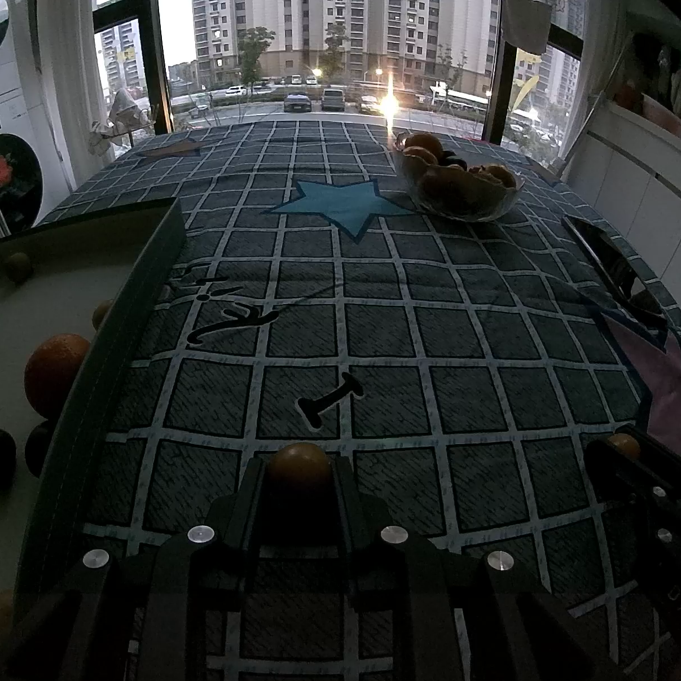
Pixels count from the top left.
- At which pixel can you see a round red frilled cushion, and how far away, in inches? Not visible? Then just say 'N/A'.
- N/A
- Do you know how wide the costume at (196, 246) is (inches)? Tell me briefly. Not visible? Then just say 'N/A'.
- N/A
